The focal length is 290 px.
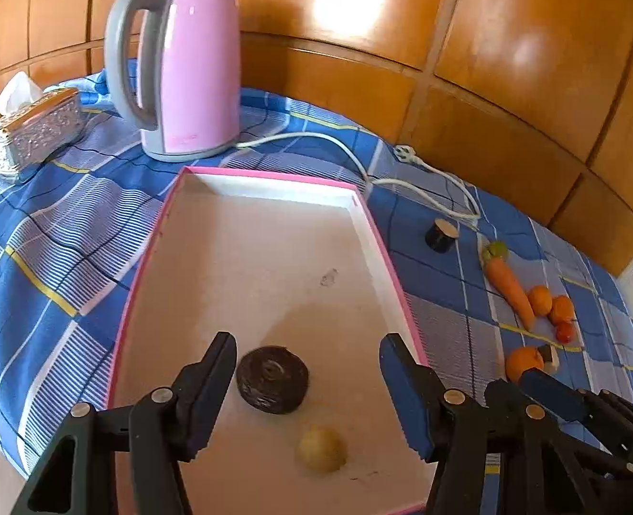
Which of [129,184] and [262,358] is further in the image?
[129,184]

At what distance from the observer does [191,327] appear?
7.20 inches

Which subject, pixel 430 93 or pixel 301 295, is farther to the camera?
pixel 430 93

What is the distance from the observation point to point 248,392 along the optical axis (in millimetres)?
148

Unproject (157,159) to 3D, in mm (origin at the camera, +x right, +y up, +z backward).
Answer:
(-204, 127, -324)

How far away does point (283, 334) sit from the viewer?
0.20 meters

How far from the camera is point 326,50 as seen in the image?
0.40m

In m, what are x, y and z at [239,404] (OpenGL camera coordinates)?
(-0.046, -0.088, -0.156)

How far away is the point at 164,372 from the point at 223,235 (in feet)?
0.44

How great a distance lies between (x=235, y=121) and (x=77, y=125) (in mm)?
293

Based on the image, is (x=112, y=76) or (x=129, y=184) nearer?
(x=112, y=76)

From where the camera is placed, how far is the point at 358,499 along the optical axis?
127 mm

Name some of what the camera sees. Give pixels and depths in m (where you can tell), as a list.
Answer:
- pink-rimmed white tray [372,233]: 0.263 m
- tissue box [35,132]
- small yellow-green fruit [321,448]: 0.134 m
- pink kettle [188,65]: 0.251 m
- dark round fruit [272,379]: 0.152 m

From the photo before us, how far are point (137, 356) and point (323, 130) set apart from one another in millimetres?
438

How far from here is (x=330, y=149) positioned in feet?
1.39

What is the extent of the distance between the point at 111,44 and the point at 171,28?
0.227 feet

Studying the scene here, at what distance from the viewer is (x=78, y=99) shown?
0.31 meters

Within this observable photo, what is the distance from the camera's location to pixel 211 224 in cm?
25.7
